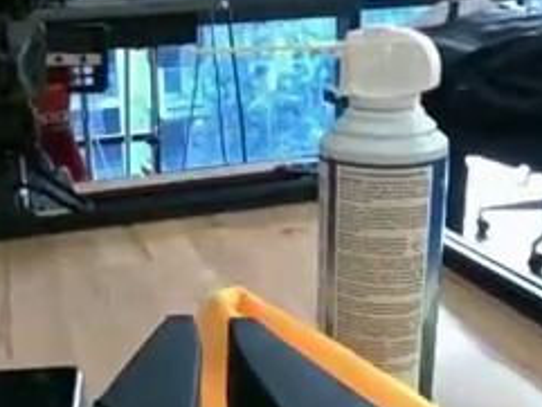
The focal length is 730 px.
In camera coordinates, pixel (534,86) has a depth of 131.2 cm.
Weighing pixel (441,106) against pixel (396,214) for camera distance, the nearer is pixel (396,214).
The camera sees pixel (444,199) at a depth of 39.4 cm.
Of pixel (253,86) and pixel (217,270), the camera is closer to pixel (217,270).
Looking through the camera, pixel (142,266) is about 65.3 cm away.
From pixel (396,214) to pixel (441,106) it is 109.5 cm.
